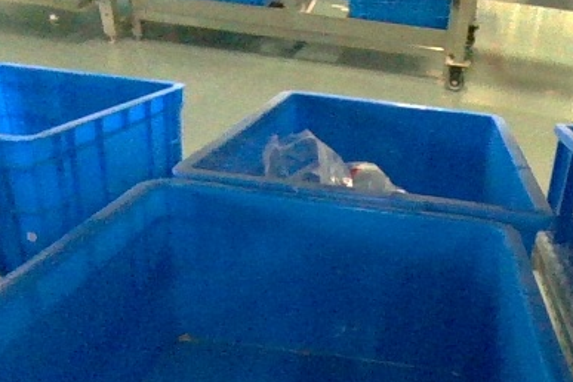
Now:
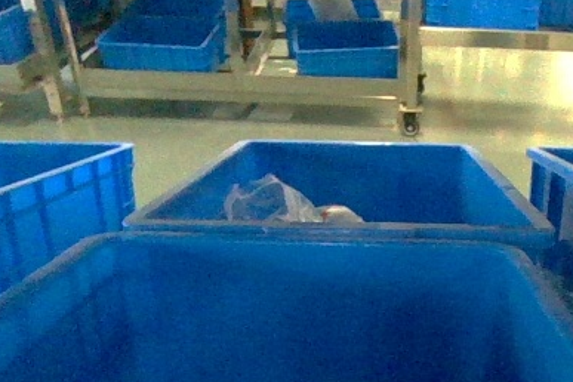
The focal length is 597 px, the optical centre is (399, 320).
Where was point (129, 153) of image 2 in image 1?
[180, 93]
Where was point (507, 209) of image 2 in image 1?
[517, 189]
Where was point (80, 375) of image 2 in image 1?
[130, 299]
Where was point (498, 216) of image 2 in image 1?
[509, 194]
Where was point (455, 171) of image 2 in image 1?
[481, 142]
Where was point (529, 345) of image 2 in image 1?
[506, 317]
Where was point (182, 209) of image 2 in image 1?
[225, 157]
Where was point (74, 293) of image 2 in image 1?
[130, 230]
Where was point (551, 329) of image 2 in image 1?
[522, 306]
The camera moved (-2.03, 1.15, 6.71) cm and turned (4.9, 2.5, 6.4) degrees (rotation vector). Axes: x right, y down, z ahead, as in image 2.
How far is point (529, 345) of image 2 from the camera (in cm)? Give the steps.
In image 1: (506, 317)
Lens distortion: small
Corrected for the turn = (506, 317) rotated by (-4.9, -2.5, -6.4) degrees = (481, 357)
Parallax in x = 481 - 529 = -48 px
Pixels from centre = 481 - 399 = 82 px
Depth = (focal length * move right - pixels from centre * move ahead) / parallax = (597 * (-2.03) - 82 * 6.71) / (-48) = (-1211.91 - 550.22) / (-48) = -1762.13 / (-48) = 36.7 cm
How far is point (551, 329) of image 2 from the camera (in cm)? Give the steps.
In image 1: (522, 306)
Lens distortion: small
Corrected for the turn = (522, 306) rotated by (-4.9, -2.5, -6.4) degrees = (496, 345)
Parallax in x = 496 - 551 = -55 px
Pixels from centre = 496 - 399 = 97 px
Depth = (focal length * move right - pixels from centre * move ahead) / parallax = (597 * (-2.03) - 97 * 6.71) / (-55) = (-1211.91 - 650.87) / (-55) = -1862.78 / (-55) = 33.9 cm
